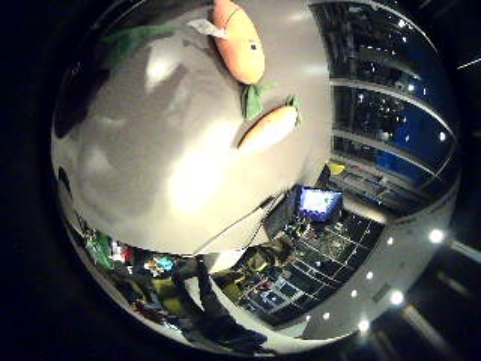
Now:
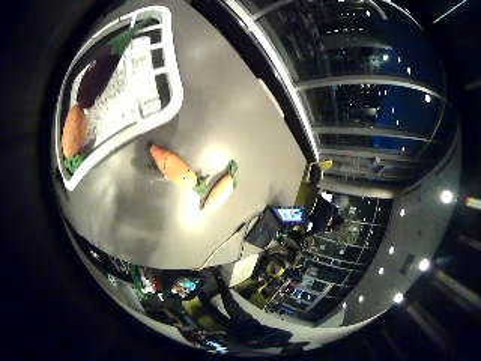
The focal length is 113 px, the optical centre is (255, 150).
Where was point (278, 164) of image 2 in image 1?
[317, 138]
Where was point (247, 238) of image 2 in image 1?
[265, 221]
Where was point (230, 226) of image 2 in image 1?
[256, 196]
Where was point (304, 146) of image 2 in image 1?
hidden
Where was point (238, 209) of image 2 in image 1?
[273, 173]
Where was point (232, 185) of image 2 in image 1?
[294, 121]
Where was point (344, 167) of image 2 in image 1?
[348, 179]
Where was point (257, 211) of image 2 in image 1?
[286, 187]
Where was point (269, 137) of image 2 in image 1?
[320, 100]
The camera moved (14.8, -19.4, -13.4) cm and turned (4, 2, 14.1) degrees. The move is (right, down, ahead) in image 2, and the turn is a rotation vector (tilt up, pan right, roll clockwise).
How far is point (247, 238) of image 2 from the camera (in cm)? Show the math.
Same point in image 1: (265, 221)
Lens distortion: too large to triangulate
Depth ≈ 53.1 cm
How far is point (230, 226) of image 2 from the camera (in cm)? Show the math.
Same point in image 1: (256, 196)
Lens distortion: too large to triangulate
Depth ≈ 45.9 cm
